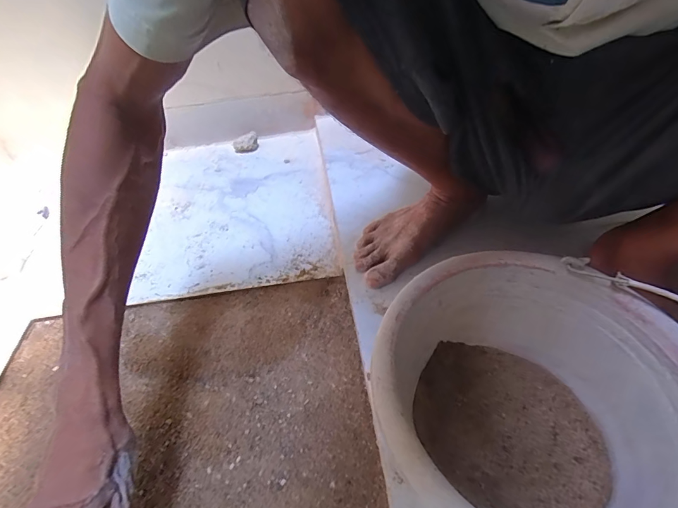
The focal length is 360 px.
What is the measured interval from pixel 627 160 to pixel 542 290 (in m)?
0.134

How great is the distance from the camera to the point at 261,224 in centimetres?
67.7

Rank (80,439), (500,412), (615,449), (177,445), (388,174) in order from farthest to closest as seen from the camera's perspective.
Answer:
(388,174), (177,445), (500,412), (615,449), (80,439)

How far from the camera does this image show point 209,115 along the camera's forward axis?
954 millimetres

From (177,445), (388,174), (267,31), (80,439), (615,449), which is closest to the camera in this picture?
(267,31)

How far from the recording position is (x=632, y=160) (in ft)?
1.004

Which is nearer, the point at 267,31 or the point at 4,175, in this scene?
the point at 267,31

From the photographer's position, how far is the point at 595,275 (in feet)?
1.054

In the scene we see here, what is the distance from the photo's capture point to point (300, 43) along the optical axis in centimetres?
24.4

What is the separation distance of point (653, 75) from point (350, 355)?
16.51 inches

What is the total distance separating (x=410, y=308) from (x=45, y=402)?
0.501 meters

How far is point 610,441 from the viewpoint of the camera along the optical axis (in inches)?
12.96

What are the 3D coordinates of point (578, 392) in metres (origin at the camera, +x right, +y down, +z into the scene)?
(0.247, 0.143, 0.372)

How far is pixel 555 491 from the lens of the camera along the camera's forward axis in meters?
0.313

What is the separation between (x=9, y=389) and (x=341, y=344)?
0.453m

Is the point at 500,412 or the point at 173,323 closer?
the point at 500,412

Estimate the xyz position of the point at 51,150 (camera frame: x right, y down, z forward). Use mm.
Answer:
(-773, -280, 971)

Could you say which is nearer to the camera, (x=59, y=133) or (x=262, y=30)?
(x=262, y=30)

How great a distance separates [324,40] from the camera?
0.811 ft

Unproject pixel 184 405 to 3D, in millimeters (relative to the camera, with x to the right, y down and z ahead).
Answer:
(-200, 197, 468)

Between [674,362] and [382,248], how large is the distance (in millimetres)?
343

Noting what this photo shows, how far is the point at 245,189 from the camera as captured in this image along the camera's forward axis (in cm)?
75.5

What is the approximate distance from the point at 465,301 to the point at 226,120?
2.807 ft
